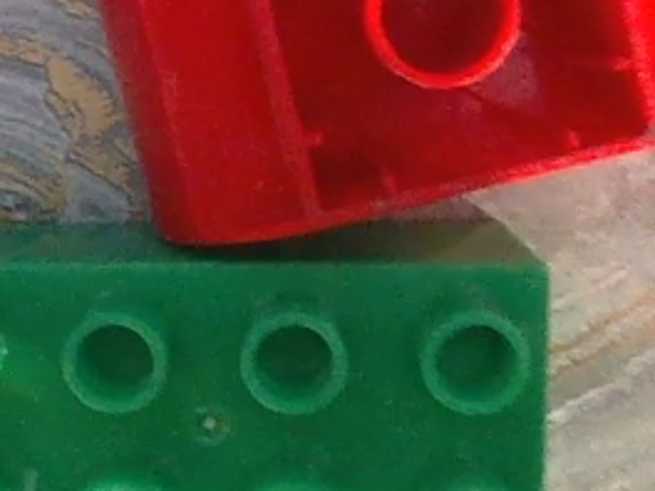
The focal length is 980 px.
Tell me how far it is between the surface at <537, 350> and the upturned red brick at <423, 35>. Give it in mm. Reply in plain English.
The direct distance between the surface at <537, 350> and the upturned red brick at <423, 35> works out to 30 mm.
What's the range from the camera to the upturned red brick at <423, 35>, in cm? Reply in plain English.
The distance between the lens and the upturned red brick at <423, 35> is 8.6 cm.
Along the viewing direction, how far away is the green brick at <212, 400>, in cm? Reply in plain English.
From the viewpoint of this photo, the green brick at <212, 400> is 9.2 cm away.
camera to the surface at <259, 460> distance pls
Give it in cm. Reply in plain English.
The estimated depth of the surface at <259, 460> from the camera is 9.3 cm.
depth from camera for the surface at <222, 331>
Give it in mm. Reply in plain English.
Along the camera's viewing axis, the surface at <222, 331> is 90 mm out.
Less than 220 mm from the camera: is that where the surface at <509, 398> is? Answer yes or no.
Yes.
